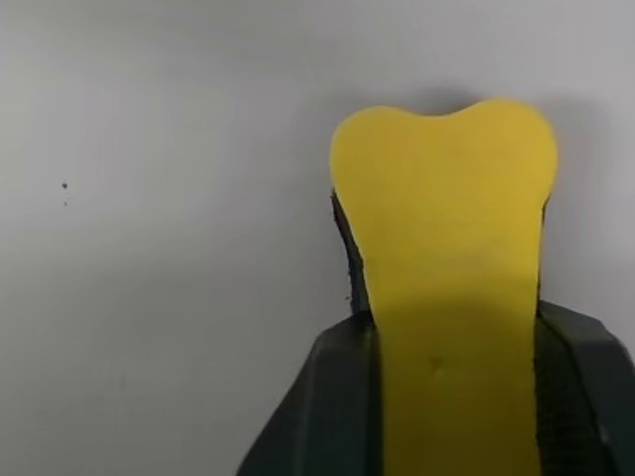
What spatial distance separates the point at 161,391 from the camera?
112mm

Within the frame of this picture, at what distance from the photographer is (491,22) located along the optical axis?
0.364 feet

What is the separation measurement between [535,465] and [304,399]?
0.04 m

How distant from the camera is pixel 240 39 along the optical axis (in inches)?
4.48

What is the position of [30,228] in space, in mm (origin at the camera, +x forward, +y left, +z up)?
(117, 48, 1)

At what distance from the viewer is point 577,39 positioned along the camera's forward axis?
11.0 centimetres

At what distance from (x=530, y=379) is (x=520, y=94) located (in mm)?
49

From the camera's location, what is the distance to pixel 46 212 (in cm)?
11.6

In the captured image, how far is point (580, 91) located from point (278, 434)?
0.08m

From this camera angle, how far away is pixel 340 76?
111 mm

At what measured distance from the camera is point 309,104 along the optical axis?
4.39 inches

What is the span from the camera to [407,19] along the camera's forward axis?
0.366 feet

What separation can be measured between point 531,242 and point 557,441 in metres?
0.03

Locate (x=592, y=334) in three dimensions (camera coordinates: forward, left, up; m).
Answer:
(0.079, -0.035, -0.012)

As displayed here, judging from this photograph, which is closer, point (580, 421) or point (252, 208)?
point (580, 421)

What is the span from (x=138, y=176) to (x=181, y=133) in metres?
0.01

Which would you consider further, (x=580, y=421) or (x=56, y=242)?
(x=56, y=242)

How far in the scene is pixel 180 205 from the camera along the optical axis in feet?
0.37

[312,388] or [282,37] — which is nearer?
[312,388]

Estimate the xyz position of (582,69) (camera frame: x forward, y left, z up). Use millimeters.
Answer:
(109, -45, 29)
